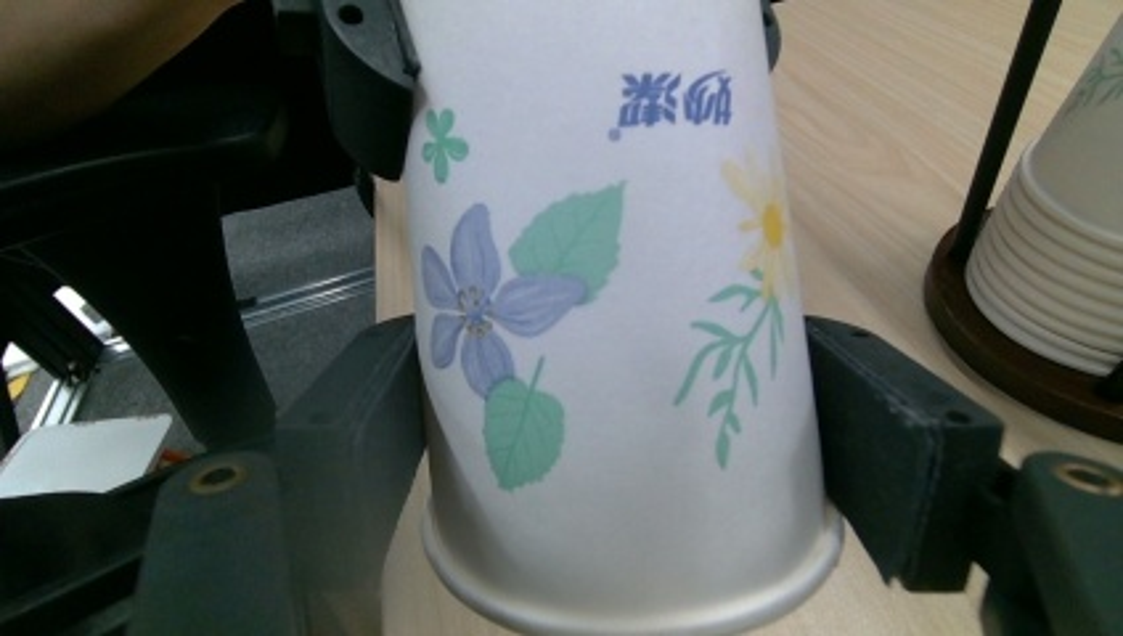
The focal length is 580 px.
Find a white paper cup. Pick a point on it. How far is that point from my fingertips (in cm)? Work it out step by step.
Where the fingertips would meet: pixel (605, 350), depth ≈ 11.2 cm
White paper cup: pixel (623, 306), depth ≈ 5.7 cm
Ahead = object depth − fingertip depth = 5.7 − 11.2 = -5.5 cm
Right of the fingertips ≈ -0.3 cm
Down from the fingertips ≈ -0.8 cm
Total distance = √(ahead² + right² + down²) = √((-5.5)² + (-0.3)² + (-0.8)²) = 5.6 cm
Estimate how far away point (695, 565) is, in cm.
6.0
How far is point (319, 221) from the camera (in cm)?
156.2
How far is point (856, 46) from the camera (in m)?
0.37
